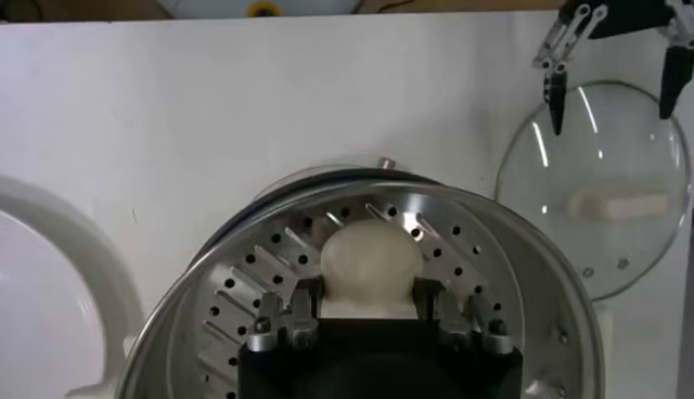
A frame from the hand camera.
depth reading for point [503, 153]:
0.442 meters
the tray @ [249, 293] depth estimate:
0.257 meters
depth offset point [583, 85] relative to point [15, 143]:
0.105 meters
point [561, 320] z-depth:
0.257 meters
lens-to-point [663, 368] distance:
0.538 meters
depth reading for point [50, 34]:
0.338 meters
point [655, 200] camera distance:
0.406 meters
